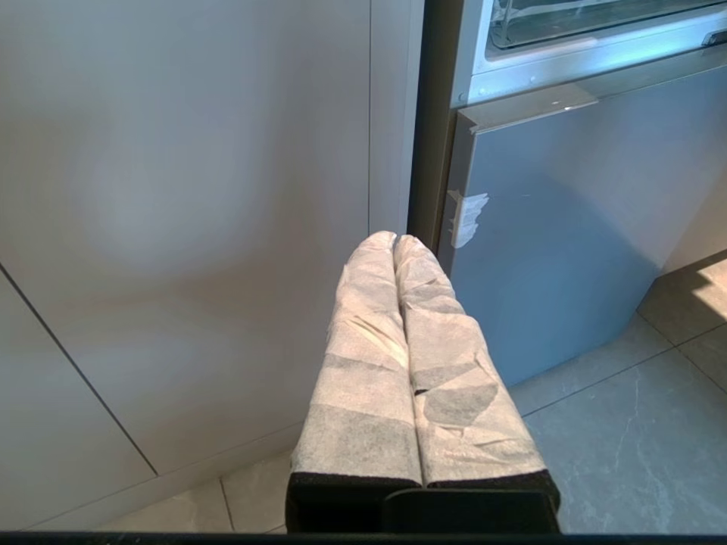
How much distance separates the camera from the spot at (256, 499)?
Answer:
107.2 centimetres.
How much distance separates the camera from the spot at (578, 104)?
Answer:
66.9 centimetres.
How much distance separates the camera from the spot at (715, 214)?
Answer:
125.6 centimetres.
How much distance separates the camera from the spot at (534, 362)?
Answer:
121.2 centimetres.
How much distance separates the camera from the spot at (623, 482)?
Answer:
111.2 centimetres.
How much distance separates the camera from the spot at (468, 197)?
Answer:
69.1 centimetres.
